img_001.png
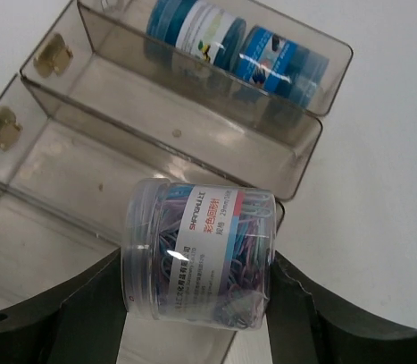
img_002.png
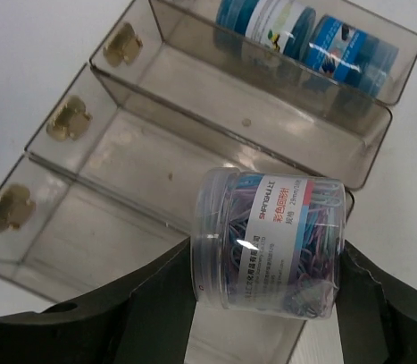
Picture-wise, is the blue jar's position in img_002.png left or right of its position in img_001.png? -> right
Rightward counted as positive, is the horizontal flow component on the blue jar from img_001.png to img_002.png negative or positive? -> positive
